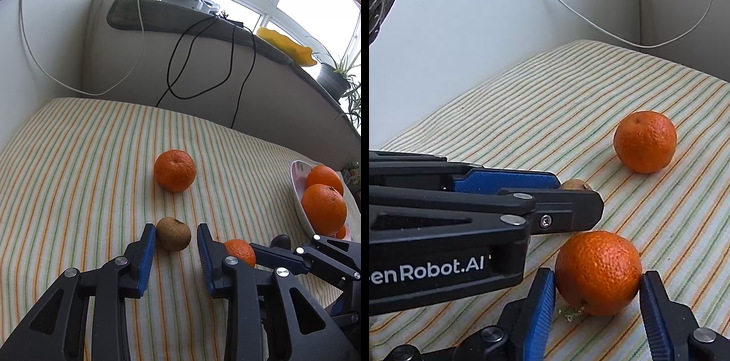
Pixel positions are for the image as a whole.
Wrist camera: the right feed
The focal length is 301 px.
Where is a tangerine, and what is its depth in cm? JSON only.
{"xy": [599, 272], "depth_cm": 10.9}
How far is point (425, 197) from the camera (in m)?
0.076
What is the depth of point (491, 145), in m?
0.217
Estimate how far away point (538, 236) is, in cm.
15.8
